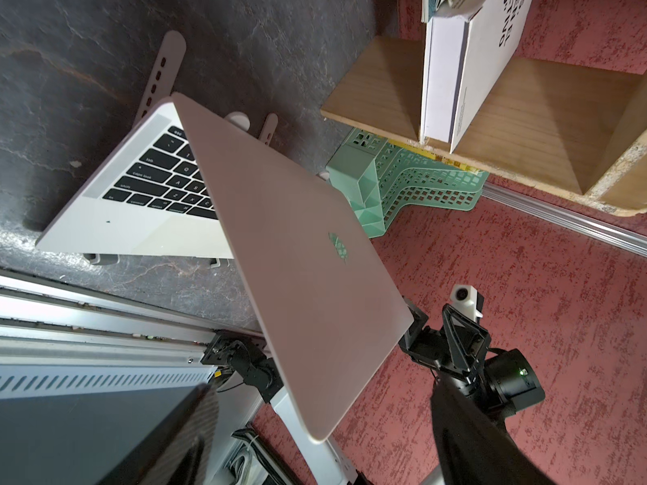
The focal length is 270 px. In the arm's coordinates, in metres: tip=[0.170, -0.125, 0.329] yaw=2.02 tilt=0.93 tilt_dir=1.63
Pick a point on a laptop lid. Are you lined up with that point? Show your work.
Laptop lid: at (294, 269)
Spot straight below the gripper: (38, 130)
Error right in the picture ~ 0.056 m
Error up in the picture ~ -0.043 m
Picture right, in the arm's axes = (cos(yaw), sin(yaw)) = (cos(2.02), sin(2.02)) = (-0.434, 0.901)
Picture up, in the arm's axes = (-sin(yaw), cos(yaw)) = (-0.901, -0.434)
Move = error right * picture right + error up * picture up = 0.056 * (-0.434, 0.901) + (-0.043) * (-0.901, -0.434) = (0.014, 0.069) m
New position = tip + move = (0.170, -0.125) + (0.014, 0.069) = (0.184, -0.056) m
Length of the move = sqrt(0.014**2 + 0.069**2) = 0.070 m
Lined up (within 0.02 m)? 0.070 >= 0.02, so no
